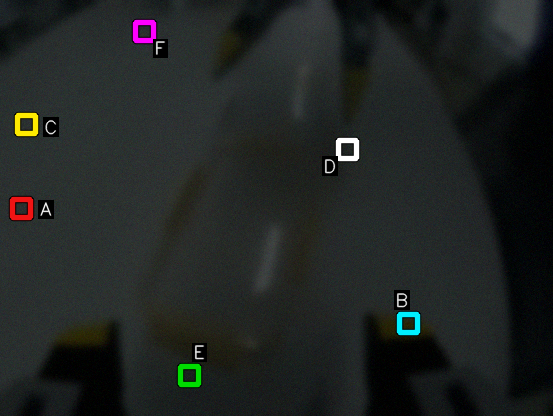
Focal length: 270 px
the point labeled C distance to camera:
0.26 meters
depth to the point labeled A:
0.19 meters
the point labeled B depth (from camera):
0.09 meters
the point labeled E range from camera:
0.15 meters
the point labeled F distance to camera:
0.45 meters
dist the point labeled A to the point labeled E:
0.24 meters
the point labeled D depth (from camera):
0.29 meters
